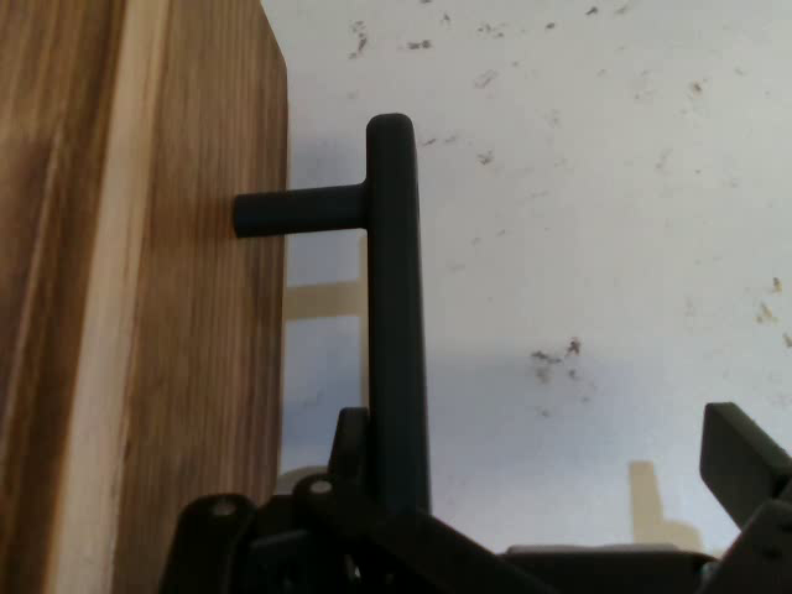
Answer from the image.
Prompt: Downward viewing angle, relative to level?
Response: Roughly 66 degrees.

